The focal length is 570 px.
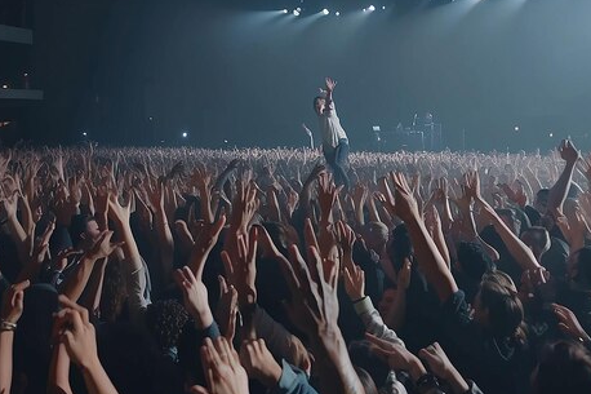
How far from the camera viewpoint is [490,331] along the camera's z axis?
8.29 ft

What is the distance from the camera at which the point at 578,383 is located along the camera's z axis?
175 centimetres

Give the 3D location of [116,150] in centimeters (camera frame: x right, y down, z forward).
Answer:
(-424, -110, 1332)

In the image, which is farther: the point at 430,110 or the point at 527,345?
the point at 430,110

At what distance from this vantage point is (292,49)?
20.6m

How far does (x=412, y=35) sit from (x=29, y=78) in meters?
12.7

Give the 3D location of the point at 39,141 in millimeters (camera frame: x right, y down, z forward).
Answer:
(-8366, -1814, 18271)

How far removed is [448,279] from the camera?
2.77 meters

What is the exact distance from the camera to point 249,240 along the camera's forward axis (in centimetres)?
253

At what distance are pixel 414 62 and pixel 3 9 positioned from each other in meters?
13.5

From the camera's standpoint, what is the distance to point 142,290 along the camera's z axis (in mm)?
2884

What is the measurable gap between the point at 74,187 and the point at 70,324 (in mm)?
3327

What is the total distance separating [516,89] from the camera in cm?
1729

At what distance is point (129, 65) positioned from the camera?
19.3 m

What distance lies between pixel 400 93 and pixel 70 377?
18.1m

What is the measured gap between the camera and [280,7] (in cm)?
1853

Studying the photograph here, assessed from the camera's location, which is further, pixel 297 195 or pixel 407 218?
pixel 297 195

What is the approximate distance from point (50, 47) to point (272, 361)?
19.1 meters

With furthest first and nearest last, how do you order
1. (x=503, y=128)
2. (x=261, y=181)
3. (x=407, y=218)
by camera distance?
1. (x=503, y=128)
2. (x=261, y=181)
3. (x=407, y=218)

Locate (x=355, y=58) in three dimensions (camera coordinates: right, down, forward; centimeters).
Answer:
(211, -486, 1980)

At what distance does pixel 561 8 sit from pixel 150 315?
17.1 meters

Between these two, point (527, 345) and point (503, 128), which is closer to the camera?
point (527, 345)

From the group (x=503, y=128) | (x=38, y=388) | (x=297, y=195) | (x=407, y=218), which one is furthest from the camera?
(x=503, y=128)
